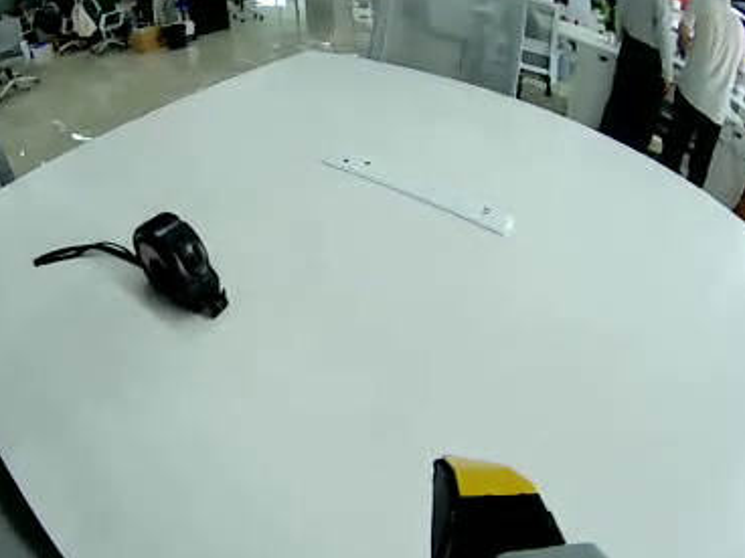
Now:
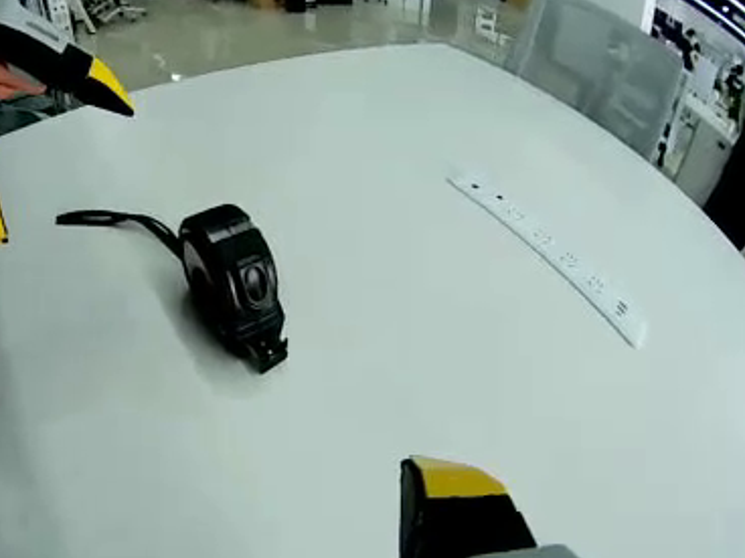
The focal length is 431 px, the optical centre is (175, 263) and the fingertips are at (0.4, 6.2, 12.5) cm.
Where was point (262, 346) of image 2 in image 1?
[209, 300]
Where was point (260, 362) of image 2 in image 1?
[211, 311]
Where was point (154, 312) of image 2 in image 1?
[126, 302]
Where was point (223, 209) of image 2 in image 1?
[161, 216]
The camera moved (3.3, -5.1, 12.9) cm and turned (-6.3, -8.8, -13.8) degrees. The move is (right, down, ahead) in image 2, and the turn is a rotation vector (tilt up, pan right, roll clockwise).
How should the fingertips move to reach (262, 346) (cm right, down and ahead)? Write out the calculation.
Match in image 1: (209, 300)
Lens distortion: small
Without the rotation = (209, 300) rotated by (6.3, 8.8, 13.8) degrees = (272, 268)
Parallax in y = 268 - 346 = -78 px
Pixels from centre = 268 - 263 = 5 px
Depth = (focal length * move down - pixels from centre * move ahead) / parallax = (431 * (-5.1) - 5 * 12.9) / (-78) = (-2198.1 - 64.5) / (-78) = -2262.6 / (-78) = 29.0 cm
Right of the camera ≈ 6.0 cm
Down from the camera ≈ 5.7 cm
Offset = (right, down, depth) - fingertips = (6.0, 5.7, 29.0) - (0.4, 6.2, 12.5) = (5.6, -0.5, 16.5) cm
If I closed now, would that point be between the fingertips? no
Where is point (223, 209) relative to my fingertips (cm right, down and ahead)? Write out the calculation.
Match in image 1: (161, 216)
Lens distortion: small
Without the rotation = (161, 216) rotated by (6.3, 8.8, 13.8) degrees = (245, 173)
Parallax in y = 173 - 209 = -36 px
Pixels from centre = 173 - 263 = -90 px
Depth = (focal length * move down - pixels from centre * move ahead) / parallax = (431 * (-5.1) - (-90) * 12.9) / (-36) = (-2198.1 - (-1161)) / (-36) = -1037.1 / (-36) = 28.8 cm
Right of the camera = (x - centre x) * depth / focal length = (223 - 175) * 28.8 / 431 = 3.2 cm
Down from the camera = (y - centre y) * depth / focal length = (209 - 263) * 28.8 / 431 = -3.6 cm
Offset = (right, down, depth) - fingertips = (3.2, -3.6, 28.8) - (0.4, 6.2, 12.5) = (2.8, -9.8, 16.3) cm
If I closed now, would that point be between the fingertips? no
